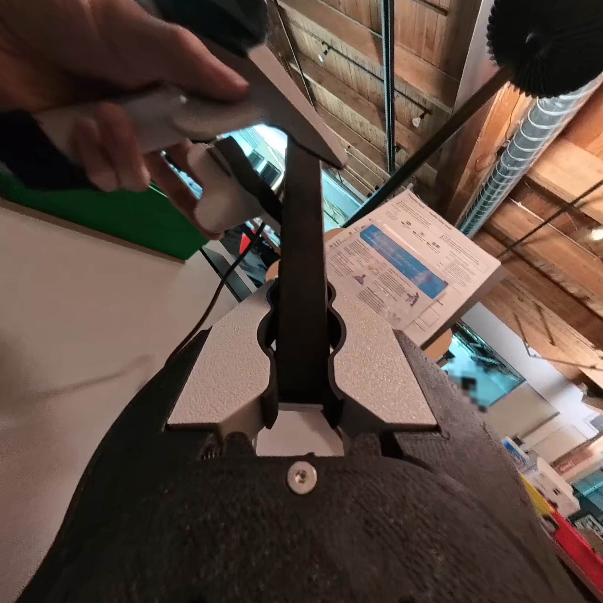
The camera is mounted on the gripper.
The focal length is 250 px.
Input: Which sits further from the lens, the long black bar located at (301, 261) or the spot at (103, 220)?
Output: The spot at (103, 220)
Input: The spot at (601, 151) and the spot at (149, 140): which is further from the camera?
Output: The spot at (601, 151)
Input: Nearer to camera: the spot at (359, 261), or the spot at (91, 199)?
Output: The spot at (91, 199)
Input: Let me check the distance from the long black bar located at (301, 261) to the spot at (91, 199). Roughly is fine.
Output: 14 inches
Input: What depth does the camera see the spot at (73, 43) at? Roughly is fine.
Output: 4 inches
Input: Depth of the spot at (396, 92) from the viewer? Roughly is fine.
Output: 155 inches
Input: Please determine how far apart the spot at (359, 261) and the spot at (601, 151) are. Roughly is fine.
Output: 140 inches
